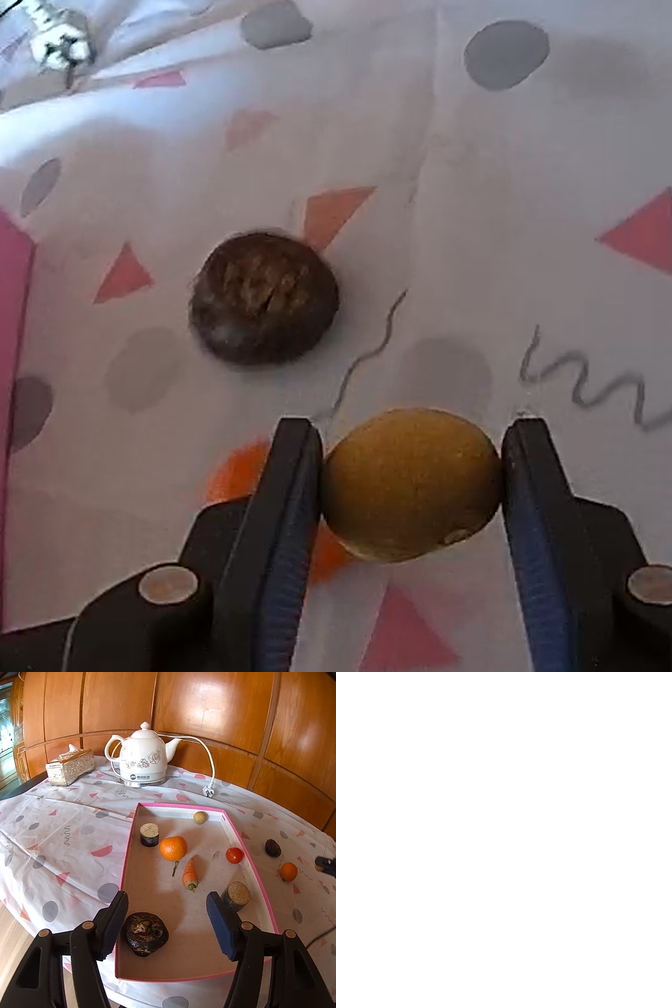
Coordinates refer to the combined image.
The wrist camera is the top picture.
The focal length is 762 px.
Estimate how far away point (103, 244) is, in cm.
28.3
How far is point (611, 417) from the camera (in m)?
0.181
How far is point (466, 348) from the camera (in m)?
0.207
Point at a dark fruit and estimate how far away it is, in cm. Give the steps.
Location: (267, 297)
Opposite edges: (230, 365), (297, 238)
Size in the image = √((297 - 230)² + (365 - 238)²) = 144 px
True size ≈ 4.2 cm
Depth = focal length · true size / size in the image = 762 · 4.2 / 144 = 22.2 cm
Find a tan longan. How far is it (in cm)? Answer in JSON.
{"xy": [415, 485], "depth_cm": 10.9}
